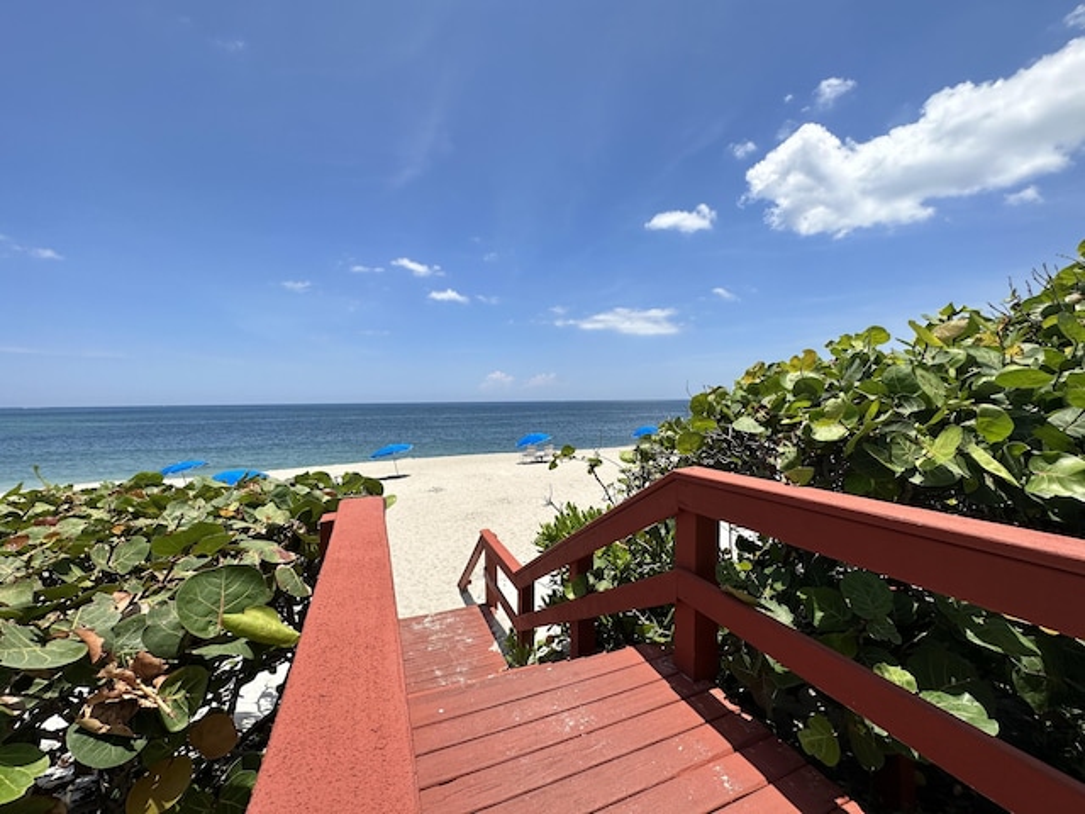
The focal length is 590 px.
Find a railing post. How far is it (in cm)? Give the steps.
Pixel: (687, 614)
Edge pixels: (695, 514), (695, 679)
Span in pixels = 679 - 514 = 165 px
Real span ≈ 75.0 cm
Distance from the camera = focal length * real span / span in pixels = 590 * 75.0 / 165 = 268.2 cm
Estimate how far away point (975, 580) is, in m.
1.553
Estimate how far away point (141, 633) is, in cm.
158.3
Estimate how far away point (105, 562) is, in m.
2.001
